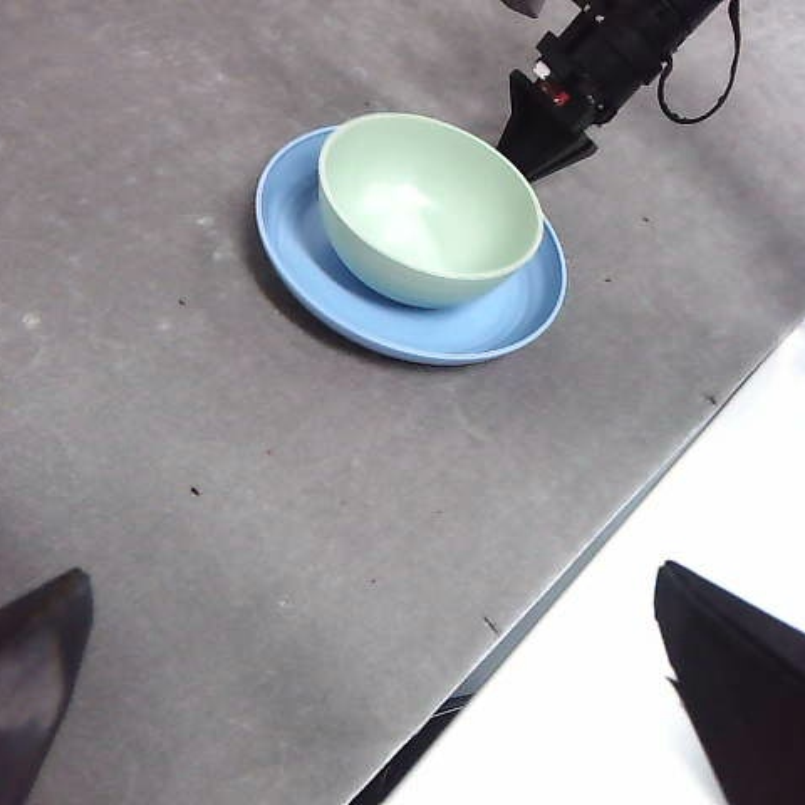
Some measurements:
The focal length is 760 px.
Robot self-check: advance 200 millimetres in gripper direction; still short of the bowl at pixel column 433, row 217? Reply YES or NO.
YES
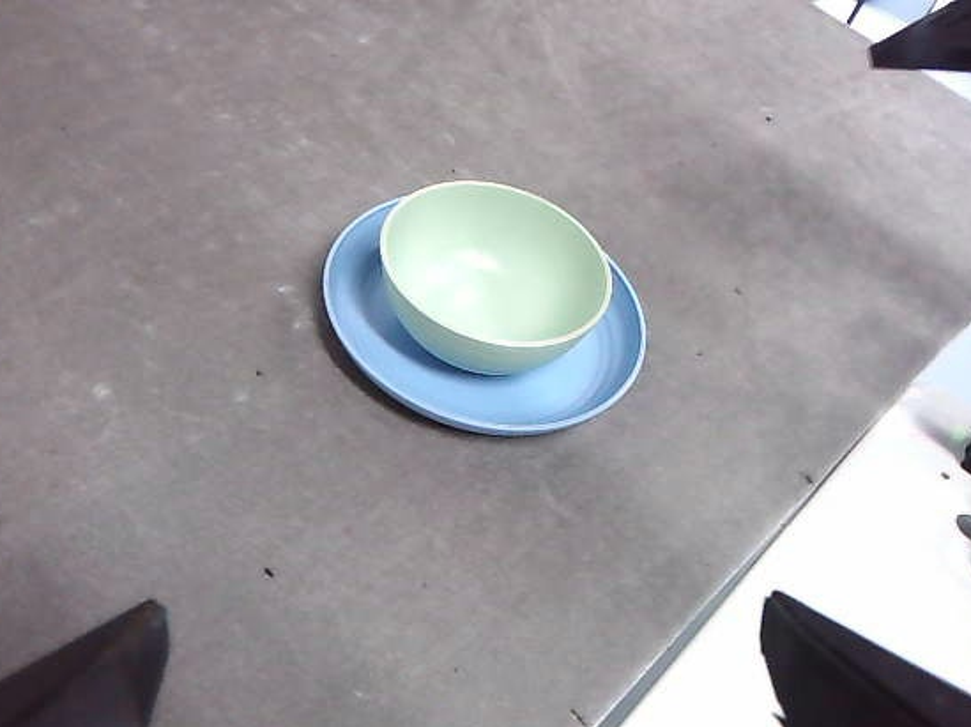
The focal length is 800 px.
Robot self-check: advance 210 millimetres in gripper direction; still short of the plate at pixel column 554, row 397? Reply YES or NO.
YES
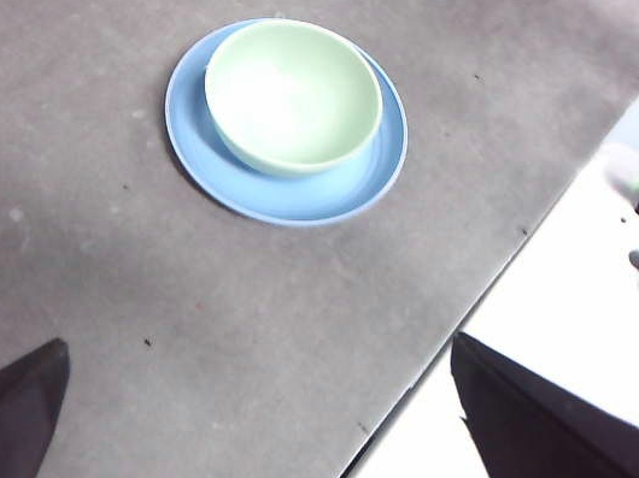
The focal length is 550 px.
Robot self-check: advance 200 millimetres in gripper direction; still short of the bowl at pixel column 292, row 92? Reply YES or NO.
YES
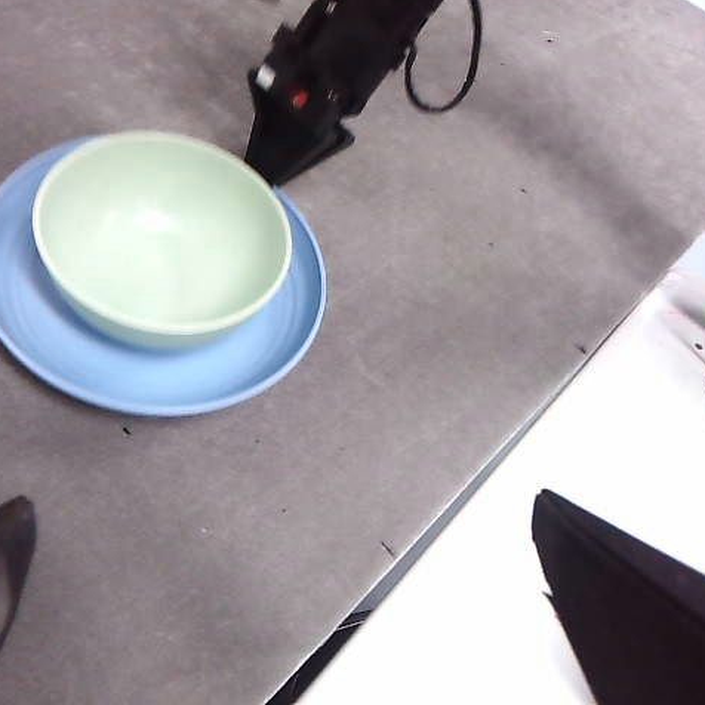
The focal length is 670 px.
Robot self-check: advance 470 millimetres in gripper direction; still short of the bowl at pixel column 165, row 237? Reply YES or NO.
NO
